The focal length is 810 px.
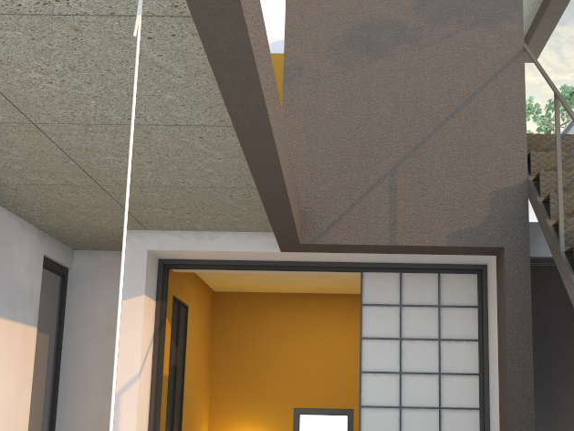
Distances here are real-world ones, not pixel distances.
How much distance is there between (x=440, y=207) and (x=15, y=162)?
2.78 meters

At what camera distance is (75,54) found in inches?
121

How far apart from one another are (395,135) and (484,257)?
1128 millimetres

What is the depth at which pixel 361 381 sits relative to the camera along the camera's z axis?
611cm

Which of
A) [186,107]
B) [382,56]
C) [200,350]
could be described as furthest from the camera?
[200,350]

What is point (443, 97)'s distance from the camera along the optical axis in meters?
5.78

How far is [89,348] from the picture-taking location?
6659 millimetres

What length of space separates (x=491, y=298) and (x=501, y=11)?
2115 millimetres

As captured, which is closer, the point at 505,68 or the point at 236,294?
the point at 505,68

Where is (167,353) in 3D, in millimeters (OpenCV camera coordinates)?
(-985, 1144, 6675)

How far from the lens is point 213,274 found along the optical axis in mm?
7935

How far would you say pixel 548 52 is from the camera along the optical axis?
1844cm

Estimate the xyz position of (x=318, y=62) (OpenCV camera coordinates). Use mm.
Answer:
(228, -1108, 5909)

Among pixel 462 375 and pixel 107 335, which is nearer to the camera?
pixel 462 375

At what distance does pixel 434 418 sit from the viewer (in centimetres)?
601

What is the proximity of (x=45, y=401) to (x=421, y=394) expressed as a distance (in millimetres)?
2930

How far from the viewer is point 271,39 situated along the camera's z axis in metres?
9.77

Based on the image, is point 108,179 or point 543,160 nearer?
point 108,179

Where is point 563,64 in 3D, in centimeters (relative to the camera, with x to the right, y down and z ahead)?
(632, -345, 1827)

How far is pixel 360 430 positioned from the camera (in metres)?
6.02

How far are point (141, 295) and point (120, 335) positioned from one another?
0.32m

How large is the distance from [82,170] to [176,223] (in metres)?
1.29

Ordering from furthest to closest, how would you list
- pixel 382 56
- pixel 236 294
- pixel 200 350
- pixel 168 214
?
pixel 236 294, pixel 200 350, pixel 382 56, pixel 168 214
